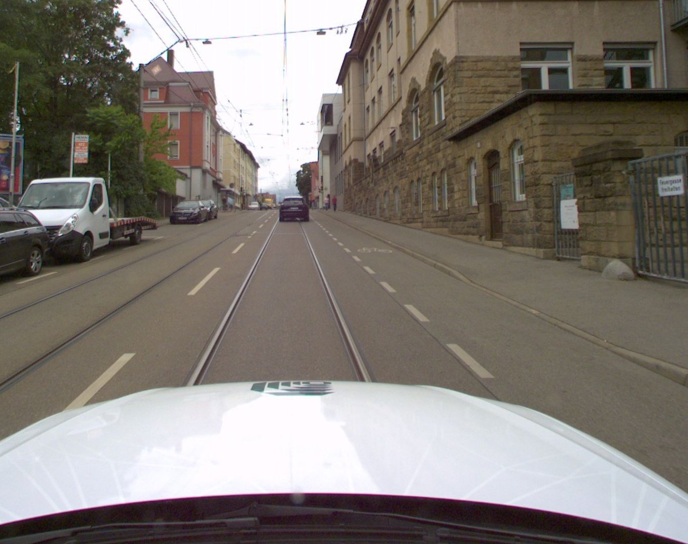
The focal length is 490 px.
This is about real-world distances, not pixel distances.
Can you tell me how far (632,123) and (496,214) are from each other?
394 centimetres

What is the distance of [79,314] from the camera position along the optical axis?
6.41 metres

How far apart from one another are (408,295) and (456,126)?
10235 millimetres

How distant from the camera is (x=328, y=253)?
13.9 metres

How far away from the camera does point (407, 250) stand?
1418 centimetres

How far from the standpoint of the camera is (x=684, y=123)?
1169 cm

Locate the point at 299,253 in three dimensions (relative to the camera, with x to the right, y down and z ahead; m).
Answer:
(-1.26, -0.51, 13.52)

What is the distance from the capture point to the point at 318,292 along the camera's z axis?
8.14 metres

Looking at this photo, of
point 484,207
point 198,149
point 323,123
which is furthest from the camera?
point 323,123

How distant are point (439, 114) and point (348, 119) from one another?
27.1 m

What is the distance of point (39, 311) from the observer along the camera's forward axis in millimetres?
6540

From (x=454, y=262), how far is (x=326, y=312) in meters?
5.25

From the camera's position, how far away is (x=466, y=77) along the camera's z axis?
16.2 m

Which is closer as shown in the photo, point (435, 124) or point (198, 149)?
point (435, 124)

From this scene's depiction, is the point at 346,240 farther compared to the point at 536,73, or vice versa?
the point at 536,73

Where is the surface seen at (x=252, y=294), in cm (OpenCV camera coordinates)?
(-148, 35, 788)

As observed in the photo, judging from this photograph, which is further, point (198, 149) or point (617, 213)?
point (198, 149)

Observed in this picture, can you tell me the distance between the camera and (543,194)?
37.7 ft

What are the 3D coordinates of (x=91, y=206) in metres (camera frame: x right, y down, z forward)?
(-6.69, -1.66, 12.22)

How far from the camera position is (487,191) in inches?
563

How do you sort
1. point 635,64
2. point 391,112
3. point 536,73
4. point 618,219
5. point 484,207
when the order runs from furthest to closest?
point 391,112 > point 536,73 > point 635,64 > point 484,207 > point 618,219

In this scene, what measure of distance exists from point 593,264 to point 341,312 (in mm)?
5500

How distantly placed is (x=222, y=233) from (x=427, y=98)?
33.8ft
